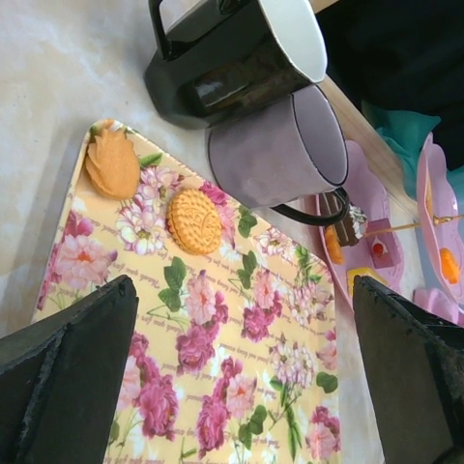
### Does the TCP fall short of the biscuit at pixel (195, 226) after 0.27m along its heading? Write 1 for yes and 0 for no.
0

### What left-right shift would put the TCP in line with the orange snack at pixel (451, 270) in meters? Reply in plain English.
0.229m to the right, approximately.

### How much does the wrist need to advance for the fingertips to be even with the flowered tray at pixel (229, 396) in meters? Reply in plain English.
0.019m from the fingertips.

### The gripper tips — how far from the black mug at pixel (241, 53) in meters? Reply in plain English.
Approximately 0.159m.

### Going 0.4m along the direction the fingers point: short of the orange snack at pixel (451, 270) still? Write 1 for yes and 0 for no.
0

### Check: the biscuit at pixel (195, 226) lies to the left of the end effector? Write 1 for yes and 0 for no.
1

